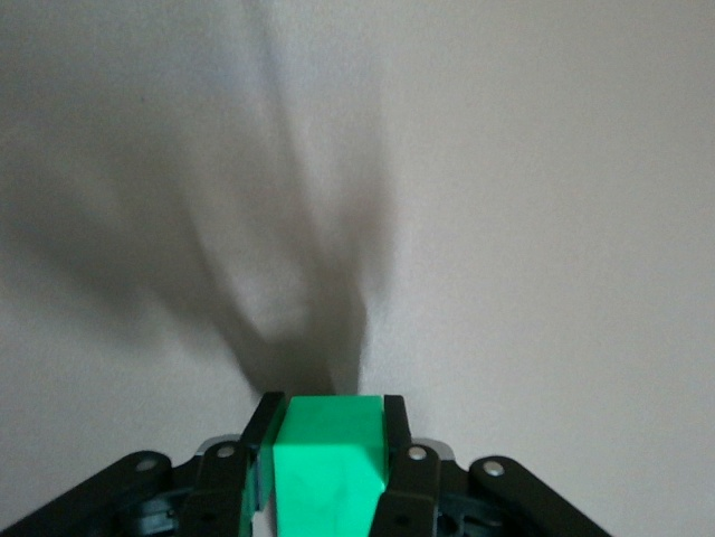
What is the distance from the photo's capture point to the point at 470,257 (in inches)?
6.85

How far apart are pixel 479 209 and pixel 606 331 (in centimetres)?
9.3

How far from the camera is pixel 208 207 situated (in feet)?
0.482

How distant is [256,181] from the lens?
147 mm

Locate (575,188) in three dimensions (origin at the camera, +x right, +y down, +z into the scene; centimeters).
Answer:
(8.6, -3.4, 17.2)

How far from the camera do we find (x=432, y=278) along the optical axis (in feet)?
0.570

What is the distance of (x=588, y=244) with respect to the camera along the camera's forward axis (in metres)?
0.182

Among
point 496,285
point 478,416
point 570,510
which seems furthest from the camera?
point 478,416

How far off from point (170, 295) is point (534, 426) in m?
0.179

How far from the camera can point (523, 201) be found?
0.555 ft

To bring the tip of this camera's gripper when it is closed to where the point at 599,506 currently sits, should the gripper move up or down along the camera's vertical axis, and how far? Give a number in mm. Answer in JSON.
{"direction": "down", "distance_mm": 71}

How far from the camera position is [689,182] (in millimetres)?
181

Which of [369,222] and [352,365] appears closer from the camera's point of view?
[369,222]

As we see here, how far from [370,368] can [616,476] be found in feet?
0.545

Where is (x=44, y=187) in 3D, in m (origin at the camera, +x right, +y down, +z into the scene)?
(-0.100, -0.027, 0.135)

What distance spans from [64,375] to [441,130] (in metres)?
0.164

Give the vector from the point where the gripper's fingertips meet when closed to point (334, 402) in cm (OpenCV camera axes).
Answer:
(0.0, -1.3, 0.1)

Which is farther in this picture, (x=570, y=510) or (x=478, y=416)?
(x=478, y=416)

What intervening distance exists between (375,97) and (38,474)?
19.3 cm

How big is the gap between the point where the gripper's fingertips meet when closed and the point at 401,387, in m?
0.040

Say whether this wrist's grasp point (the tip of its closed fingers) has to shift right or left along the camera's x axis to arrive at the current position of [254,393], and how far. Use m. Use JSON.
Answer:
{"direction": "left", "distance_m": 0.033}

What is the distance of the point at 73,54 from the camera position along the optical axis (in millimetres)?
124

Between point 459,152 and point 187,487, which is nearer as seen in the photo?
point 187,487

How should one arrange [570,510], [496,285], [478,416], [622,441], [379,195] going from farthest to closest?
[622,441] → [478,416] → [496,285] → [379,195] → [570,510]

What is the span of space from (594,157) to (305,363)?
14.1 centimetres

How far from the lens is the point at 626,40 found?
6.05 inches

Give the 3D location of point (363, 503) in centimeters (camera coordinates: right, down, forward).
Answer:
(0.1, 7.6, 14.2)
